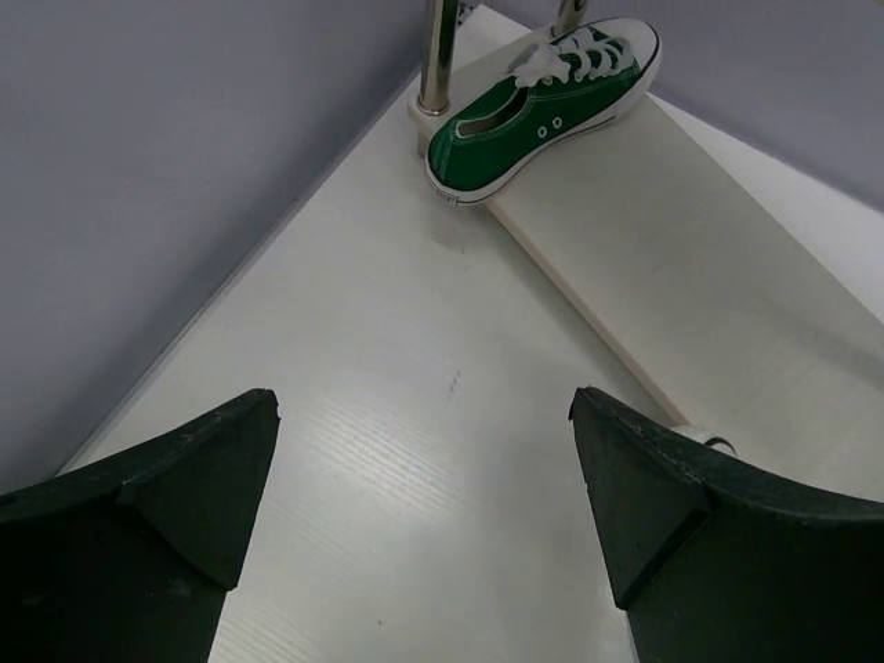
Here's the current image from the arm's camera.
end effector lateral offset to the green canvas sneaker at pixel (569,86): 10.4 cm right
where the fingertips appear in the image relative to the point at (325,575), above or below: above
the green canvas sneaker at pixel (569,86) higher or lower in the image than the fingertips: higher
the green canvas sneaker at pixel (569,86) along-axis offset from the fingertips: 33.7 cm
